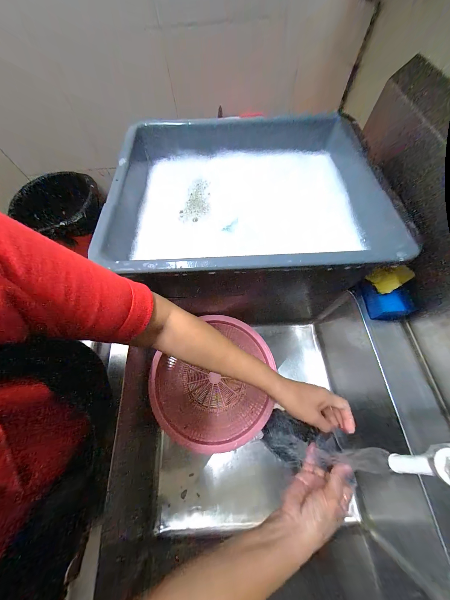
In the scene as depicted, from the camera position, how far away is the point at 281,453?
528 millimetres

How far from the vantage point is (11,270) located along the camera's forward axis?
14.0cm

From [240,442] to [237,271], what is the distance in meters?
0.405

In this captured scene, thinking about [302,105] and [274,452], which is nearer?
[274,452]

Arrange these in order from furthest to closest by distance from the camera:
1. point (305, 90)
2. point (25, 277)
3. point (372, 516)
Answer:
point (305, 90)
point (372, 516)
point (25, 277)

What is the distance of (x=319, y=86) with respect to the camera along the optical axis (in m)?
0.781

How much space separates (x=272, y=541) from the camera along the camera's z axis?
265 mm

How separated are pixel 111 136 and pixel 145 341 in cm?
35.4

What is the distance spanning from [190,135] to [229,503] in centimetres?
95.8

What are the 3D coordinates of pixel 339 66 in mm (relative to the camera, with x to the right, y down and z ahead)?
(387, -788, 676)

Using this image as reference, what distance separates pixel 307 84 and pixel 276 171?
1.677 ft

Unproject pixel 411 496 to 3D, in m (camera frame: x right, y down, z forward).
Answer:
(0.431, 0.456, 0.465)

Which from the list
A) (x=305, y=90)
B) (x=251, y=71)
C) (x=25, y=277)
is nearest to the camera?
(x=25, y=277)

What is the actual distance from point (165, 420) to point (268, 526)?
0.294 meters

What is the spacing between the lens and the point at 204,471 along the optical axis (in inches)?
21.28

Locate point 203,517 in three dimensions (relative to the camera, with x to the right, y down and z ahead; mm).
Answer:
(-53, 524, 485)

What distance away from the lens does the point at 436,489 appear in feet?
1.407

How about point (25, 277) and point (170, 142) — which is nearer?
point (25, 277)

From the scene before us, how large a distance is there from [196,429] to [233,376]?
0.333m

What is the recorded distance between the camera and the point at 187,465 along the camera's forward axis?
21.71 inches

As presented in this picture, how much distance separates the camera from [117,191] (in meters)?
0.410

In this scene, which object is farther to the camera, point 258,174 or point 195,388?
point 195,388

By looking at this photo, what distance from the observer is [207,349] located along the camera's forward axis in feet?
0.963
